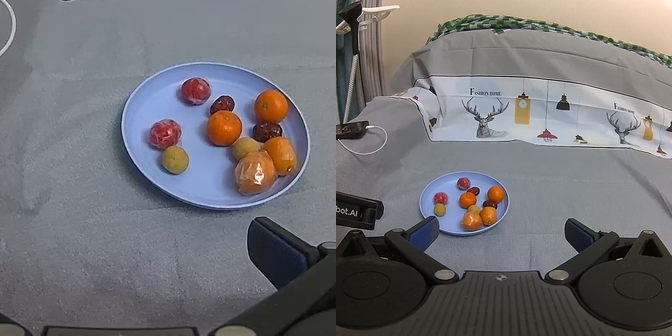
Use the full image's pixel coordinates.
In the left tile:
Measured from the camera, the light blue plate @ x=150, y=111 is 42.7 centimetres away.
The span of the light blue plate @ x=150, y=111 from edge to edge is 19.7 centimetres.
